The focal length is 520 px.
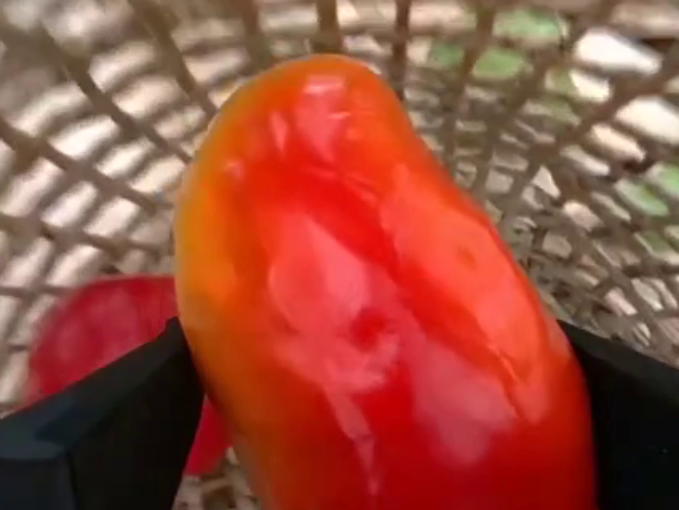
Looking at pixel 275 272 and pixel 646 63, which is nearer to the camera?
pixel 275 272

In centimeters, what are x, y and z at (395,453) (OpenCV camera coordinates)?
(0.8, 2.8, 7.3)

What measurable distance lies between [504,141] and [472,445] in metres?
0.182

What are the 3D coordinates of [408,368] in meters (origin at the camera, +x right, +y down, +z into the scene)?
(0.010, 0.016, 0.074)

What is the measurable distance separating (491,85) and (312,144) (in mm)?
135

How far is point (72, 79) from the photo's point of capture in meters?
0.149

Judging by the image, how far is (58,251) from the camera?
19.4 centimetres

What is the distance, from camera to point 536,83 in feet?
0.606

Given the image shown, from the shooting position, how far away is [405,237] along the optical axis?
7.9cm

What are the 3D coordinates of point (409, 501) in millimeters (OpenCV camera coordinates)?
(10, 34, 72)

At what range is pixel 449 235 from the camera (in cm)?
8.2

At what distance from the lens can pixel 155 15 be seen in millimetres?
145

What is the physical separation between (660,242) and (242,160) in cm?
19.5

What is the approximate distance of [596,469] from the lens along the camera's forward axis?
3.46 inches

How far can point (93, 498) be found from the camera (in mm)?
61

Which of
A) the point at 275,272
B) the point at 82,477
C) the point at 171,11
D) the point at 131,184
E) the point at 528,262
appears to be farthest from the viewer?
the point at 528,262

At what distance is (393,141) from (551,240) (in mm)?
194

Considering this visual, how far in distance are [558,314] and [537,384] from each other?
0.192 m

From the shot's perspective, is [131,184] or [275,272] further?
[131,184]

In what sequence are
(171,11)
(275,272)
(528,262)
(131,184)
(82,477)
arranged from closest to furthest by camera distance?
1. (82,477)
2. (275,272)
3. (171,11)
4. (131,184)
5. (528,262)

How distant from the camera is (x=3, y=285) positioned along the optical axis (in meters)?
0.181

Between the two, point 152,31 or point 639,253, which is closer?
point 152,31

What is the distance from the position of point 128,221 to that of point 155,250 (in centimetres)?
2.4
